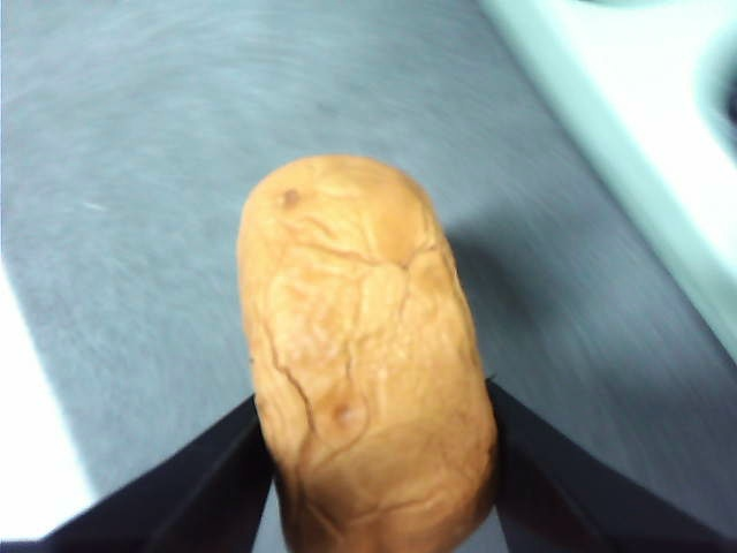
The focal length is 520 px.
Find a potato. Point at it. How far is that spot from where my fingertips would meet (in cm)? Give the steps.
Where the fingertips would meet: at (381, 399), depth ≈ 12.3 cm
Potato: at (377, 417), depth ≈ 9.3 cm
Forward = object depth − fingertip depth = 9.3 − 12.3 = -3.0 cm
Right of the fingertips ≈ -0.1 cm
Down from the fingertips ≈ -0.4 cm
Straight-line distance = √(forward² + right² + down²) = √((-3.0)² + (-0.1)² + (-0.4)²) = 3.0 cm
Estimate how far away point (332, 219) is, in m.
0.10
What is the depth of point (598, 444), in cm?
17.5
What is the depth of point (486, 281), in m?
0.19
